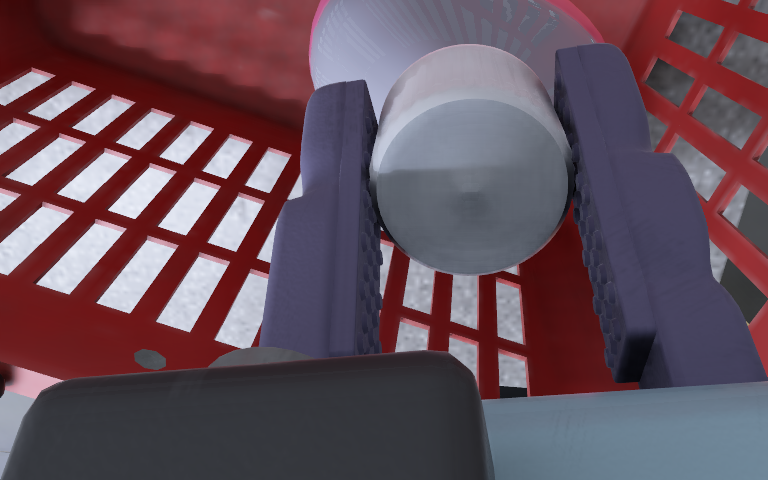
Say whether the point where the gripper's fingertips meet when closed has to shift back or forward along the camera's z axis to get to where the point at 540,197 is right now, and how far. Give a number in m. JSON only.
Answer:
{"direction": "back", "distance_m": 0.021}

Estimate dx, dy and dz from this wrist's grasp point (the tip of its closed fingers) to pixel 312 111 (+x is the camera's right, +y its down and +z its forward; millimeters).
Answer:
(-11, 2, -9)

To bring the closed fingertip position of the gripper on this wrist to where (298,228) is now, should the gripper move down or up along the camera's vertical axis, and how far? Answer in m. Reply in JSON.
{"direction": "down", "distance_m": 0.023}

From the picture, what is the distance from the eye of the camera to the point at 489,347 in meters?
0.283

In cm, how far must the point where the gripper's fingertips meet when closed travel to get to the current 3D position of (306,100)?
28.0

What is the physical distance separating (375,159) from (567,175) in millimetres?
29

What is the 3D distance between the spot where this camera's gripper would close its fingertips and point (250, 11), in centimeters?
28.2

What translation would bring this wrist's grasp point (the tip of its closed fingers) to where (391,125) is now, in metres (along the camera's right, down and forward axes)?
(0.002, 0.007, -0.023)

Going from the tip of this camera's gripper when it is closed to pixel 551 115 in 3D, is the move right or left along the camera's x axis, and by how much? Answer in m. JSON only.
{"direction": "right", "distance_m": 0.027}

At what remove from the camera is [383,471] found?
0.112 ft

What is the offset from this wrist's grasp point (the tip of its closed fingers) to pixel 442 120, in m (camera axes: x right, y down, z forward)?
(0.010, 0.007, -0.026)

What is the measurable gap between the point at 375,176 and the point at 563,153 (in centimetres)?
2.9

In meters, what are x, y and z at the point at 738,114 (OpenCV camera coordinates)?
(0.214, -0.076, 0.368)

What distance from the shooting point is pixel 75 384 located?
0.042 m

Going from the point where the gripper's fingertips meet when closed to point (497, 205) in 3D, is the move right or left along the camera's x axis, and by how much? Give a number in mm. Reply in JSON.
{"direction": "right", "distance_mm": 19}

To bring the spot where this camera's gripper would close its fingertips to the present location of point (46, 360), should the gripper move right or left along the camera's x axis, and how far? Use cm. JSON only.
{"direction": "left", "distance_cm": 11.5}

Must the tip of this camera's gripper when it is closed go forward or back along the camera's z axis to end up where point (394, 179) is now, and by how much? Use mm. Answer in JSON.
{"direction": "back", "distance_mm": 20}

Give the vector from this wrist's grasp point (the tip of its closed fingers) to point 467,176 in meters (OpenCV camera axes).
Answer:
(0.014, 0.015, -0.022)

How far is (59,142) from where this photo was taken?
0.419 m

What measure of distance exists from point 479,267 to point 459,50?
0.040 metres
